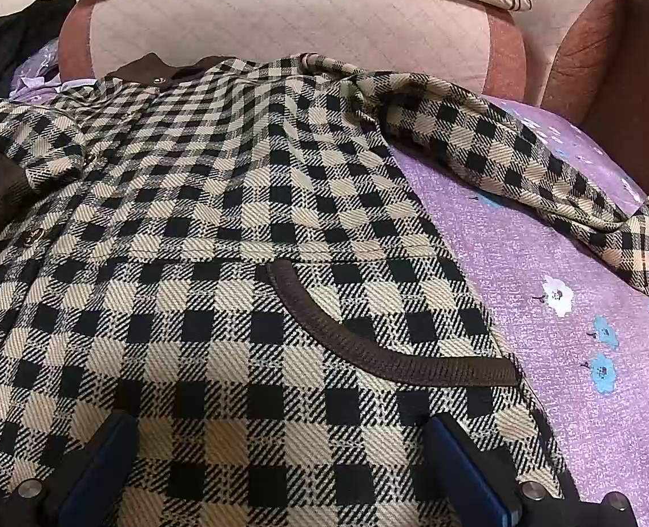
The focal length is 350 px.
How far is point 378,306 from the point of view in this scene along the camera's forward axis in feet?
0.47

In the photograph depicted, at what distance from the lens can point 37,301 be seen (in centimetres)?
12.4

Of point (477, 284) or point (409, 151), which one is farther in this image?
point (409, 151)

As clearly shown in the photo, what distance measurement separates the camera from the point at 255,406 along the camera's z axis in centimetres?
10.8

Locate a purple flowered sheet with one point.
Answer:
[629, 377]

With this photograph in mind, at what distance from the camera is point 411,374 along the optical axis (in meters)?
0.12

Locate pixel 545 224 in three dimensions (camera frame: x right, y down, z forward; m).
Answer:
(0.159, -0.033, 0.217)

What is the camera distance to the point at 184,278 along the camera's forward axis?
0.14 m

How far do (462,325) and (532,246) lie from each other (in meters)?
0.10

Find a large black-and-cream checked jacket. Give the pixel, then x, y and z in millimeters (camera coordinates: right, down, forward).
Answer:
(229, 240), at (-45, -12, 164)

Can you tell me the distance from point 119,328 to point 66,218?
9.9 cm

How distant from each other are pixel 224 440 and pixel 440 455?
0.07 meters

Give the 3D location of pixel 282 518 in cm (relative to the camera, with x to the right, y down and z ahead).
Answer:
(-1.0, 7.4, 8.3)

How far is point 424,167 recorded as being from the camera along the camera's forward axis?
24.7cm

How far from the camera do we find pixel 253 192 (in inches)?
7.51

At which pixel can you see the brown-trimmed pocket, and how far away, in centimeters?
(374,349), 13.0 centimeters

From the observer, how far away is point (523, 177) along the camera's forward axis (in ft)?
0.71

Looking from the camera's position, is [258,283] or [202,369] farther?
[258,283]

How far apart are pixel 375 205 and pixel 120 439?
0.17 metres

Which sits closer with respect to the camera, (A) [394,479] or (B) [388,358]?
(A) [394,479]
